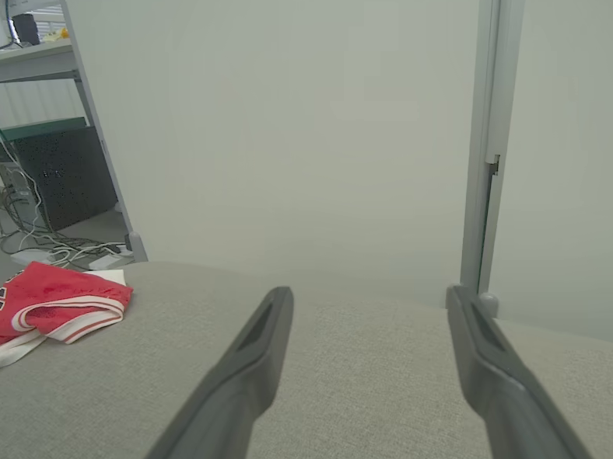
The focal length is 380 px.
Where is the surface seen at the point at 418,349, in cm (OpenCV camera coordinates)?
(11.1, 12.2, 36.9)

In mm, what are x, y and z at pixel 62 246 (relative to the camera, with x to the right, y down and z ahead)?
(-1021, 78, 1762)

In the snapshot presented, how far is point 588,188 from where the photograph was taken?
55.0 cm

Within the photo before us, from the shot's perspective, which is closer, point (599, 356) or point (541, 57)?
point (599, 356)

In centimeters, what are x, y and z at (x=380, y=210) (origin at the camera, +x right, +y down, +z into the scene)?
(14.9, -4.0, 78.1)

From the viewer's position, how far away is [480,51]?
0.592 meters

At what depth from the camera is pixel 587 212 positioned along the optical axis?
0.560 meters

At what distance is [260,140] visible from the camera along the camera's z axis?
2.884 ft

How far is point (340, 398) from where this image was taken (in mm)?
317

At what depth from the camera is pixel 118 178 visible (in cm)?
119.3

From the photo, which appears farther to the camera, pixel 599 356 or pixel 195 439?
pixel 599 356

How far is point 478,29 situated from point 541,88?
0.134 m

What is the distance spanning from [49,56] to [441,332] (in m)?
1.333

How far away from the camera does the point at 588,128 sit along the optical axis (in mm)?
529

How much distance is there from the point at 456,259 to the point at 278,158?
0.439 meters

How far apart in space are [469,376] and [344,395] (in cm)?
26.6

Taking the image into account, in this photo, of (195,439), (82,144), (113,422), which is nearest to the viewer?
(195,439)

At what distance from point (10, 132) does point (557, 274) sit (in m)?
2.013

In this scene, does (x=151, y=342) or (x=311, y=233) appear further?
(x=311, y=233)

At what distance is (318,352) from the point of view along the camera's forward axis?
15.04 inches

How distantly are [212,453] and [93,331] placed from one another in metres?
0.481

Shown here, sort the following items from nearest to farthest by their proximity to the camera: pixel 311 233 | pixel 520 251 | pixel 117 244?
pixel 520 251 < pixel 311 233 < pixel 117 244

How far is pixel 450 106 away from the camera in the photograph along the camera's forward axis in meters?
0.644
